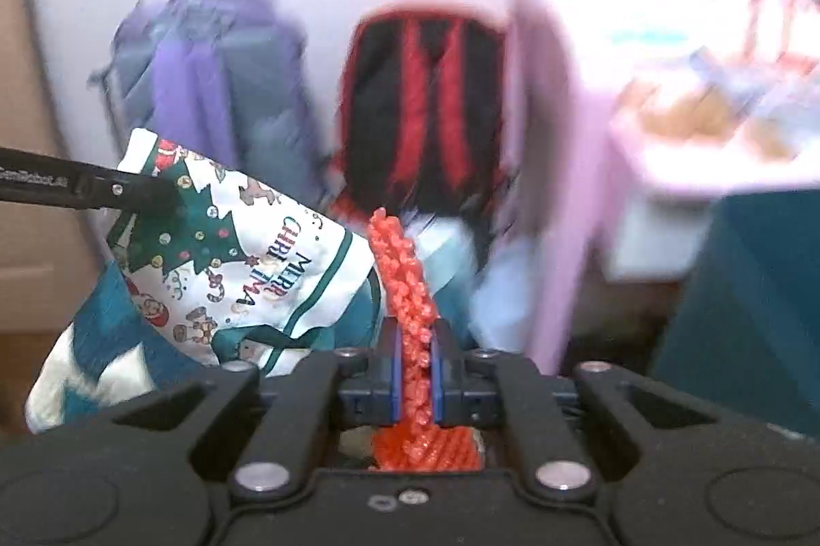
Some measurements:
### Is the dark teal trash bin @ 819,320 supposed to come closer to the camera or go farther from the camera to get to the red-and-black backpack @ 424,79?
Farther

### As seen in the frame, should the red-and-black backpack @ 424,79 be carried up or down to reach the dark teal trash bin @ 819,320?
Down

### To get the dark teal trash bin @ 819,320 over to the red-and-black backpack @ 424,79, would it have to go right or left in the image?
Left

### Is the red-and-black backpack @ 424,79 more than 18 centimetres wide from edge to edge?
Yep

